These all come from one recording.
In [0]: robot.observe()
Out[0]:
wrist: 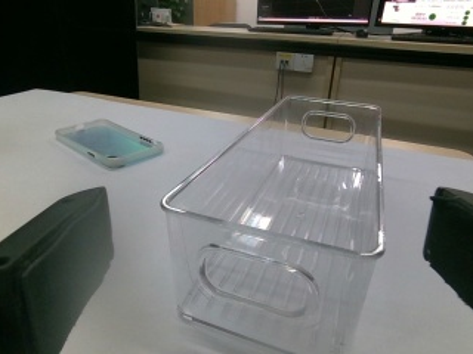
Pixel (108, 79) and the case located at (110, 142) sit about 1.18 m from each other.
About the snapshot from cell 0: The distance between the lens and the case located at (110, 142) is 0.41 m.
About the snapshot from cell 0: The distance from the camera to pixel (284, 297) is 0.16 m.
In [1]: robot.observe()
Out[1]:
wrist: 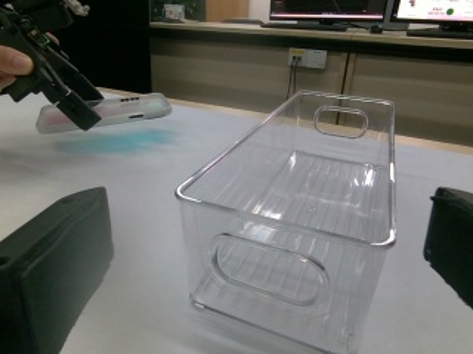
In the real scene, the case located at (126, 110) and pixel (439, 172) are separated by 0.37 m, point to point.
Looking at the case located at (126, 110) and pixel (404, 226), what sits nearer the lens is pixel (404, 226).
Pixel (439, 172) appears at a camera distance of 0.35 m.
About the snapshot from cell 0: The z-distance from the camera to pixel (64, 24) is 1.38 m.
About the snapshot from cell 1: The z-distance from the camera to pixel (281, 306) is 0.16 m.
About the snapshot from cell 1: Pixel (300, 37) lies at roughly 1.09 m from the camera.
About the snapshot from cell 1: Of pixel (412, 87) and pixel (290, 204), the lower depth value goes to pixel (290, 204).
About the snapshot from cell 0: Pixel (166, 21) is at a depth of 2.07 m.
